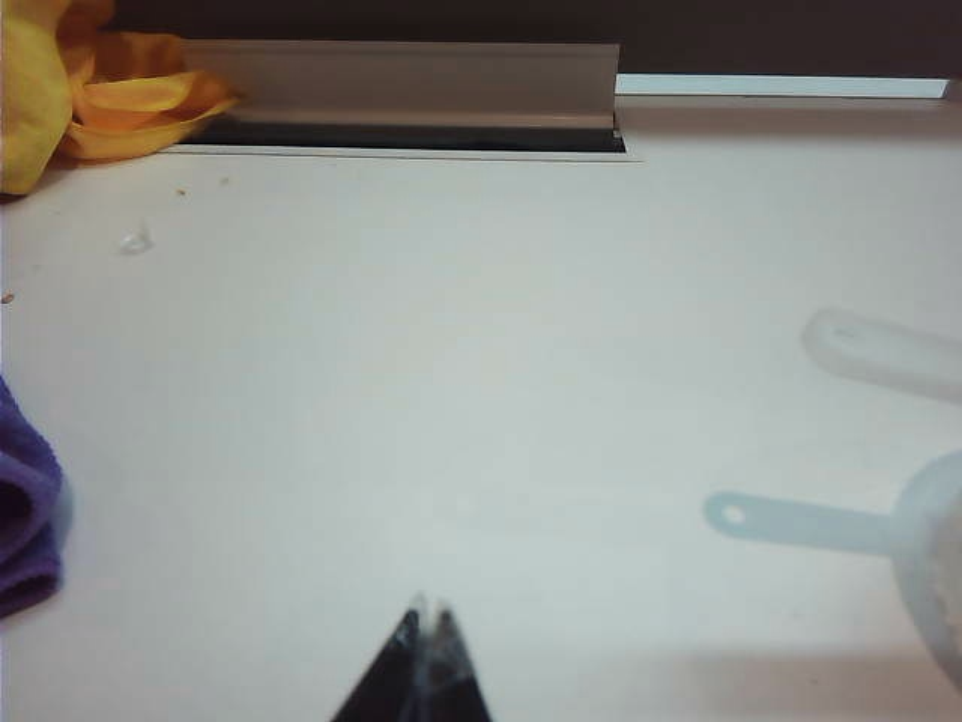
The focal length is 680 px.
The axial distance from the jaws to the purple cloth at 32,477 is 12.1 cm.
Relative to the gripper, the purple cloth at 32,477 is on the left.
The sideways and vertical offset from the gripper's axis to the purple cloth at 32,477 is 15.1 cm to the left and 7.0 cm down.
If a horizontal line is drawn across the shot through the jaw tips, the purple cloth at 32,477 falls above it.
